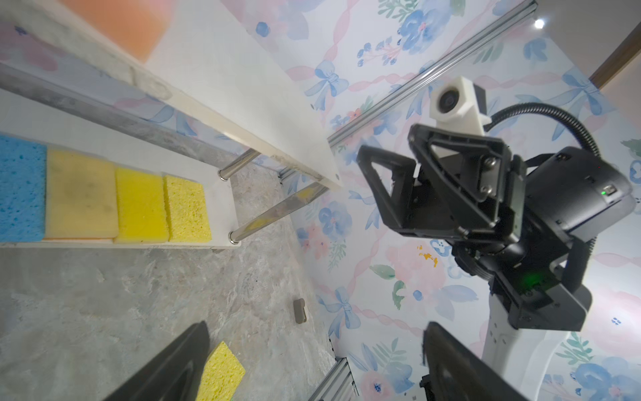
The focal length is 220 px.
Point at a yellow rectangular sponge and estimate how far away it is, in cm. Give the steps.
Position in the image: (139, 187)
Edges: (141, 242), (142, 172)
Apparent size = √((142 − 141)² + (242 − 172)²) = 70 px
Actual size ≈ 11.5 cm
Depth = focal length × actual size ÷ apparent size = 220 × 11.5 ÷ 70 = 36.1 cm
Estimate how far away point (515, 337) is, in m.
0.26
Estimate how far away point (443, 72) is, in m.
0.74
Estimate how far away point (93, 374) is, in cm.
30.4
